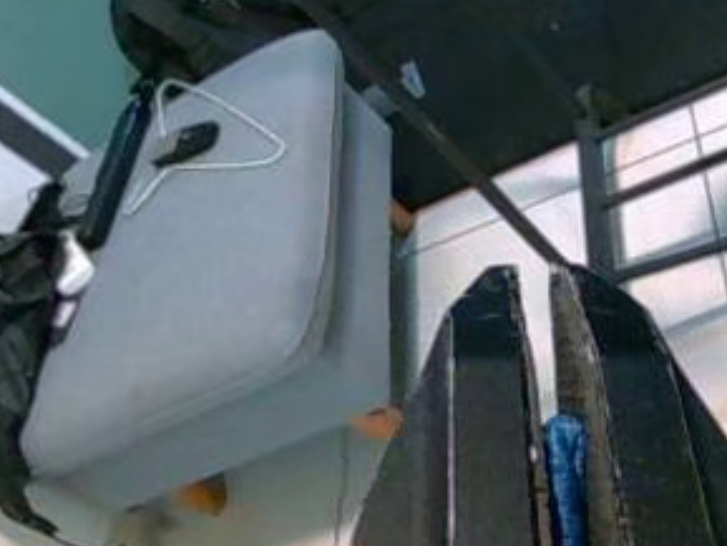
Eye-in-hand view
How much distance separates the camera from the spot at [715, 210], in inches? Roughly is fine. 45
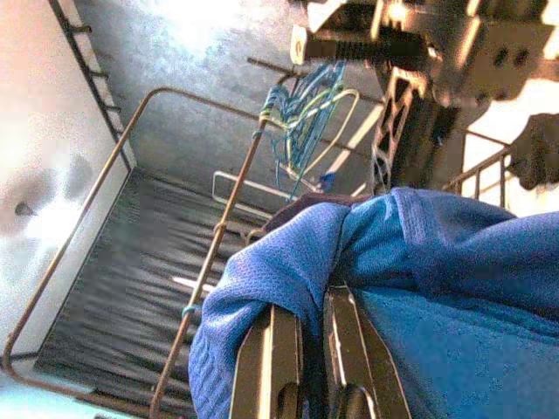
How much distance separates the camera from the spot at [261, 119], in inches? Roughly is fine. 35
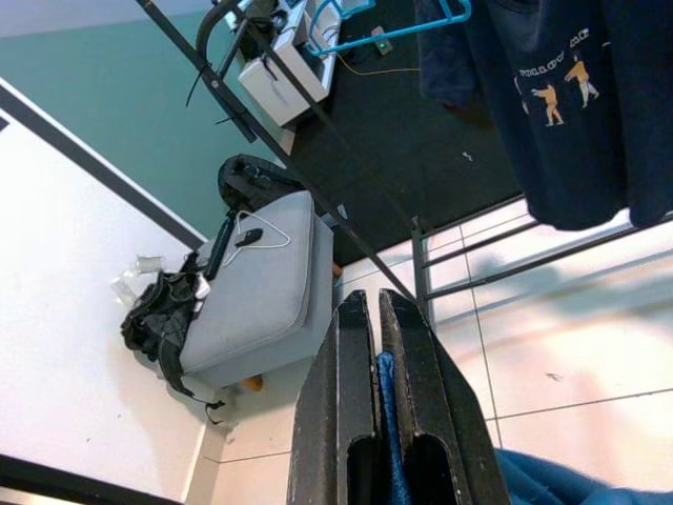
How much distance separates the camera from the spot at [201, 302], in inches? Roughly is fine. 48
